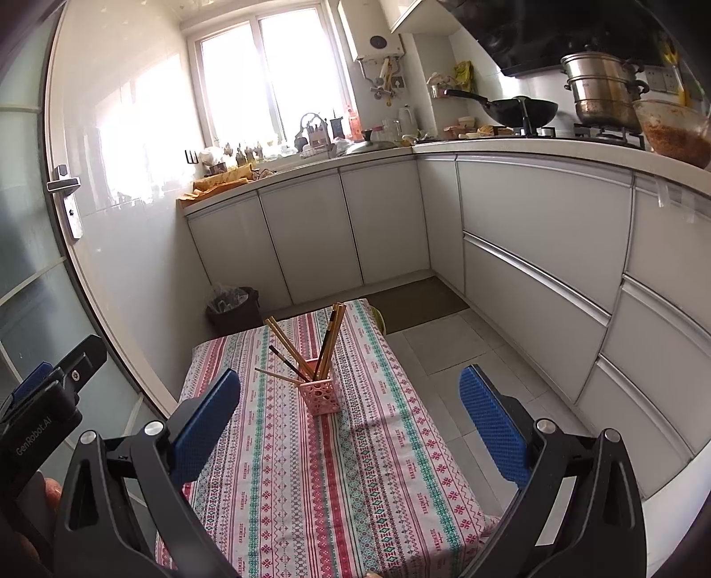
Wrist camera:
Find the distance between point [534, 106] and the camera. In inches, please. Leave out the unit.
23.8
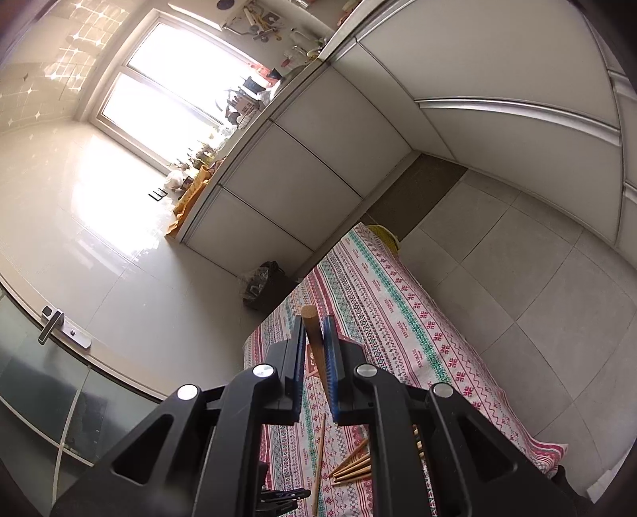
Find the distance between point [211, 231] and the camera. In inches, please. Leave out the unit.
47.2
